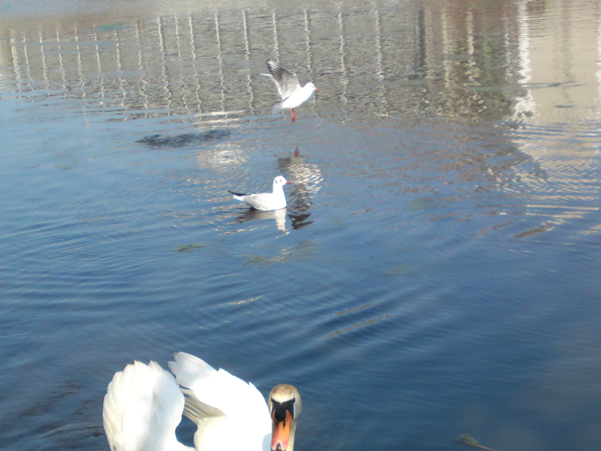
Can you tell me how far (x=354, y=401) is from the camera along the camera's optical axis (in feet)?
15.6

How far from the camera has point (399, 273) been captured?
624cm

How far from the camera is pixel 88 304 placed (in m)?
6.13

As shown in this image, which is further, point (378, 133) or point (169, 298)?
point (378, 133)

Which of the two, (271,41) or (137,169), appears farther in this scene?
(271,41)

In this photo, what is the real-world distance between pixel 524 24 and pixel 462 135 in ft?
19.6

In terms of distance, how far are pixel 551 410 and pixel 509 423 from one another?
0.23 meters

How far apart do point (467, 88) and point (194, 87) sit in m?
3.25

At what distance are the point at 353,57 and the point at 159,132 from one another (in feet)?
12.7

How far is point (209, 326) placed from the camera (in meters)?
5.71

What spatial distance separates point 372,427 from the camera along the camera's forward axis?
454 centimetres

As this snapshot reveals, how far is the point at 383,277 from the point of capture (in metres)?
6.22

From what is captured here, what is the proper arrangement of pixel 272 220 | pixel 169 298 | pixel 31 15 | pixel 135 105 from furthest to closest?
pixel 31 15
pixel 135 105
pixel 272 220
pixel 169 298

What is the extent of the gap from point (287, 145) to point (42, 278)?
3.38 metres

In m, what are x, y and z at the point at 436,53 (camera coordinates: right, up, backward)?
(1.65, 2.08, -12.81)

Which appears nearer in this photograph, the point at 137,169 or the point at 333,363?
the point at 333,363

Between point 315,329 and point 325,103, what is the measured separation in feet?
18.1

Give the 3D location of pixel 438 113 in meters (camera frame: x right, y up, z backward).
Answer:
(1.30, 1.05, -9.86)

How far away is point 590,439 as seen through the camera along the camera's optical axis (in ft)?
14.3

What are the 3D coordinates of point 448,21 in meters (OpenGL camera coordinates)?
(2.13, 2.92, -15.19)

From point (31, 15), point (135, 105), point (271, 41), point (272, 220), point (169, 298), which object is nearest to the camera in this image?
point (169, 298)

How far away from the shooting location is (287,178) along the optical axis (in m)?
8.43

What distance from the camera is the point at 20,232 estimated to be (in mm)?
7445
